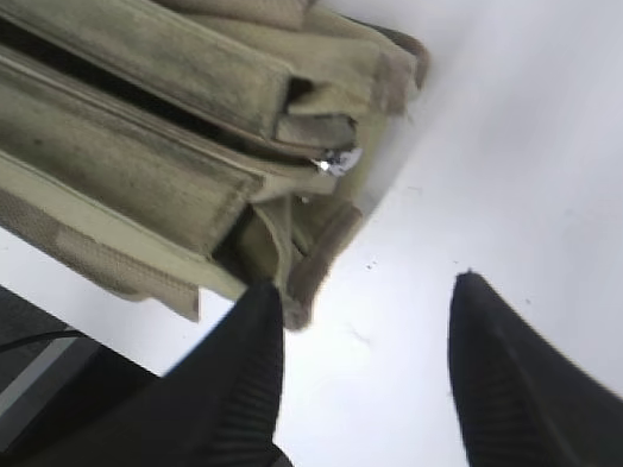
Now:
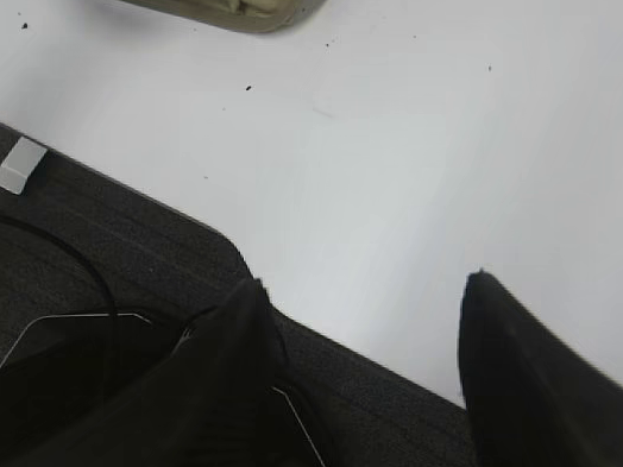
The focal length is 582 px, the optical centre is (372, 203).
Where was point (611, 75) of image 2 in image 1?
[622, 313]
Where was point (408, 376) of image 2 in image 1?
out of view
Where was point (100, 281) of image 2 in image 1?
hidden
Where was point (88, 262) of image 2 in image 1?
hidden
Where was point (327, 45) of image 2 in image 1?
[352, 262]
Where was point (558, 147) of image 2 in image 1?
hidden
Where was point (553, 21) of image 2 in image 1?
[573, 252]
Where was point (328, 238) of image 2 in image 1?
[352, 441]
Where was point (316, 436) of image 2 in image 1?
hidden
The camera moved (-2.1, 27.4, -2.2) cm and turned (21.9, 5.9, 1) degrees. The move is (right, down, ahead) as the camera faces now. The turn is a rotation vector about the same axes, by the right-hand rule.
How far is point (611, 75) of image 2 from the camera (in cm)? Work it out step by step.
Match in image 1: (622, 313)
Lens distortion: small
With the camera's turn undone = (622, 313) rotated by (-21.9, -5.9, -1) degrees = (591, 560)
Shift in y = 560 - 75 = 485 px
Pixels from centre = 560 - 203 = 357 px
Depth = (focal length * move down - pixels from centre * move ahead) / shift = (582 * 27.4 - 357 * (-2.2)) / 485 = (15946.8 - (-785.4)) / 485 = 16732.2 / 485 = 34.5 cm
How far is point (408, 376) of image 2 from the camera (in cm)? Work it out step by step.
Match in image 1: out of view, so can't triangulate
Depth: about 30.2 cm
